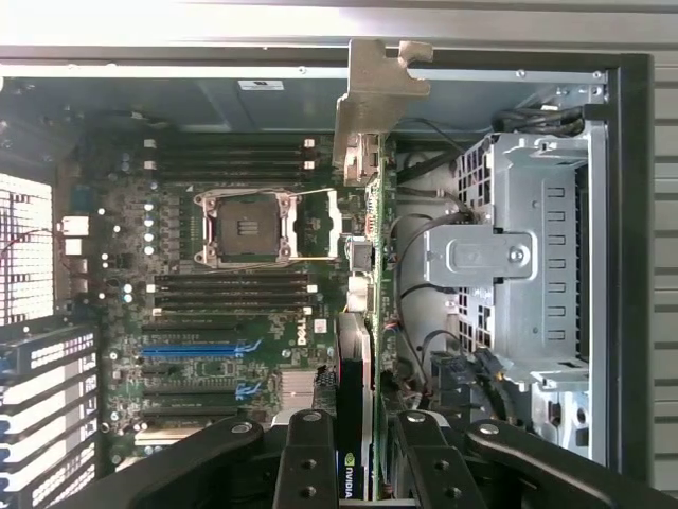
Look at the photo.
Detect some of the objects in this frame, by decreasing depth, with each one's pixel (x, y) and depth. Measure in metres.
1. black cable: [409, 173]; 0.418 m
2. black cable: [407, 191]; 0.417 m
3. black memory slot: [288, 278]; 0.401 m
4. black memory slot: [160, 390]; 0.399 m
5. blue expansion slot: [212, 350]; 0.399 m
6. green computer motherboard: [226, 266]; 0.399 m
7. black memory slot: [235, 297]; 0.399 m
8. black memory slot: [149, 413]; 0.397 m
9. silver metal bracket: [457, 256]; 0.328 m
10. black cable: [564, 122]; 0.298 m
11. black memory slot: [16, 437]; 0.291 m

